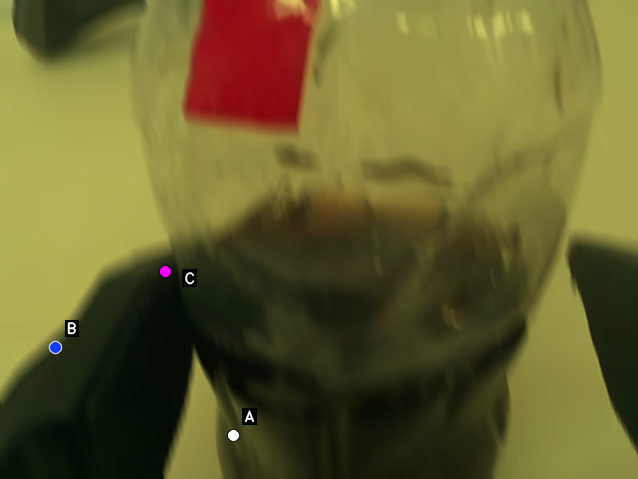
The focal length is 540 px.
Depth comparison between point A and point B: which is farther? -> point A
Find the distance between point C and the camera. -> 7.9 cm
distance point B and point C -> 1.8 cm
